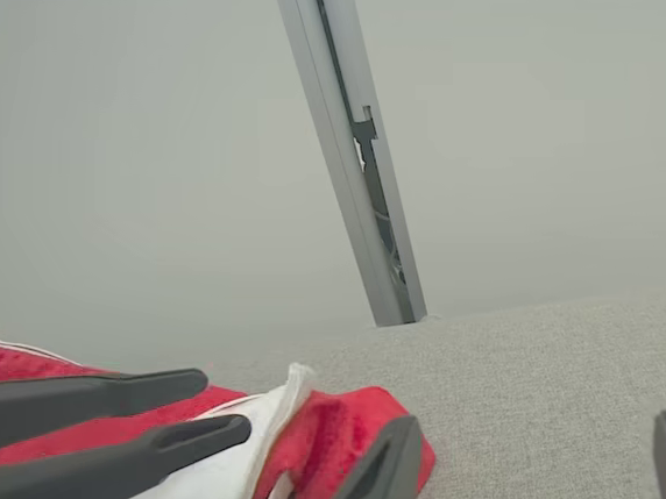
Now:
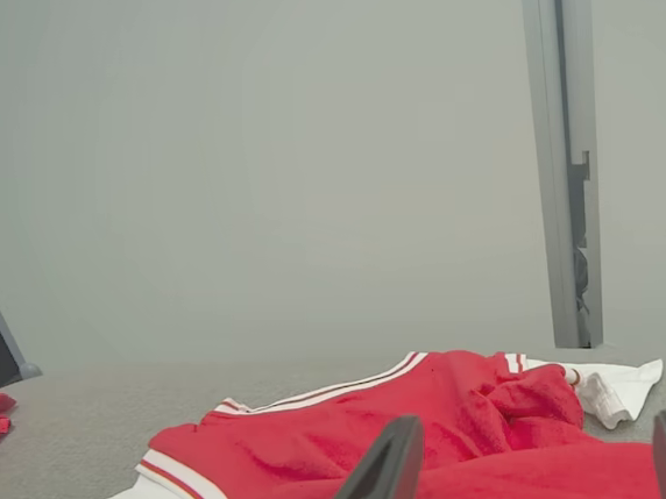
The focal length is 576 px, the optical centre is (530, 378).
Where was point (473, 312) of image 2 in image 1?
[275, 299]
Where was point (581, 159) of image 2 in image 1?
[364, 116]
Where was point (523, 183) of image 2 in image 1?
[303, 148]
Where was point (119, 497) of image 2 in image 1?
out of view
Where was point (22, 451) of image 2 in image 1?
out of view
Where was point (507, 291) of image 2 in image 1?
[309, 271]
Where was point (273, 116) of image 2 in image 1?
out of view
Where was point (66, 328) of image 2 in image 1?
out of view
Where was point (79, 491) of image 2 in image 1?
out of view
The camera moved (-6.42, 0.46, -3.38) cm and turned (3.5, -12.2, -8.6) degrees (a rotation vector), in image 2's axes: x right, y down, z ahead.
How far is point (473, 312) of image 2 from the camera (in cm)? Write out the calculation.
Same point in image 1: (275, 299)
Lens distortion: small
With the camera's turn undone = (275, 299) rotated by (-3.5, 12.2, 8.6) degrees = (423, 313)
Disparity in x = 423 - 473 = -50 px
Pixels from centre = 423 - 530 = -107 px
Depth = (focal length · move right - pixels from centre · move ahead) / disparity = (576 · (-6.42) - (-107) · (-3.38)) / (-50) = (-3697.92 - 361.66) / (-50) = -4059.58 / (-50) = 81.2 cm
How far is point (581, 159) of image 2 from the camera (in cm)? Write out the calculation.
Same point in image 1: (364, 116)
Lens distortion: small
With the camera's turn undone = (364, 116) rotated by (-3.5, 12.2, 8.6) degrees = (529, 153)
Disparity in x = 529 - 581 = -52 px
Pixels from centre = 529 - 530 = -1 px
Depth = (focal length · move right - pixels from centre · move ahead) / disparity = (576 · (-6.42) - (-1) · (-3.38)) / (-52) = (-3697.92 - 3.38) / (-52) = -3701.3 / (-52) = 71.2 cm
